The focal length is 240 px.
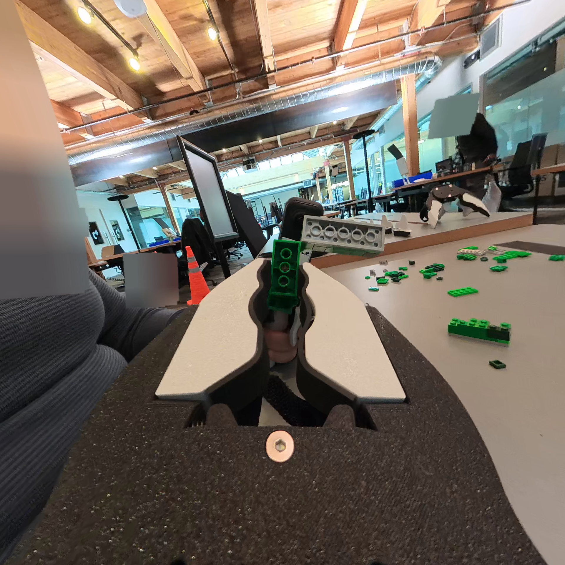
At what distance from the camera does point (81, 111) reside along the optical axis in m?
4.255

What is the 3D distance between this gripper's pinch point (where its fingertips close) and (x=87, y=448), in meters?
0.111

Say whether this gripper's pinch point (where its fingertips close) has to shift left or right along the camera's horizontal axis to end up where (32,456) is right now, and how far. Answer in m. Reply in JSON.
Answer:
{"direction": "left", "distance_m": 0.159}

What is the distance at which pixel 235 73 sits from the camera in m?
4.205

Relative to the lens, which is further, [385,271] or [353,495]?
[385,271]

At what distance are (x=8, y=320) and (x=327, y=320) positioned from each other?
0.746ft

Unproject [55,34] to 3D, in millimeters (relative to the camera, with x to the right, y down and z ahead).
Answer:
(-2663, -2915, 2784)

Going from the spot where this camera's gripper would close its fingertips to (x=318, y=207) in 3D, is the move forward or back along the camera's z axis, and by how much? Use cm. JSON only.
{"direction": "forward", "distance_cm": 12.2}

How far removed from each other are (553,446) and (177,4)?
15.055 ft

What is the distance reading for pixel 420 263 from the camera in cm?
50.1

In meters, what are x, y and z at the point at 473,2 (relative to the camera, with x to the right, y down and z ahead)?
(3.074, -4.512, 3.824)

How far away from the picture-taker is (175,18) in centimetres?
301.6

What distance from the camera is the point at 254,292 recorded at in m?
0.100

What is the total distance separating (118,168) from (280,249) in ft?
20.473

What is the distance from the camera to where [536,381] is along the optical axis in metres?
0.182

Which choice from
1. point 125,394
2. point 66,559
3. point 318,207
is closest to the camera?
point 66,559

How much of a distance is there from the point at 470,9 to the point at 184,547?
6.731m

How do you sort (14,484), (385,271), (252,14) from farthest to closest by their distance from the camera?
(252,14), (385,271), (14,484)

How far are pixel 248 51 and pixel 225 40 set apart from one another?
44.7cm

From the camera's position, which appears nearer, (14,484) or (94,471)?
(94,471)

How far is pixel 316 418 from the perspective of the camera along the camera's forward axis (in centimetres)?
19.2

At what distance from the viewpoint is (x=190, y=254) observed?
2.454m

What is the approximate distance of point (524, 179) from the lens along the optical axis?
2936mm

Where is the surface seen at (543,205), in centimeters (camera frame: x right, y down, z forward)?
(420.3, -124.3, 381.5)

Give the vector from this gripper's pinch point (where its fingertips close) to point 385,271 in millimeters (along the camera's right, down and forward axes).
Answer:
(217, -13, 355)

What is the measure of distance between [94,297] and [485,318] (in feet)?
1.417
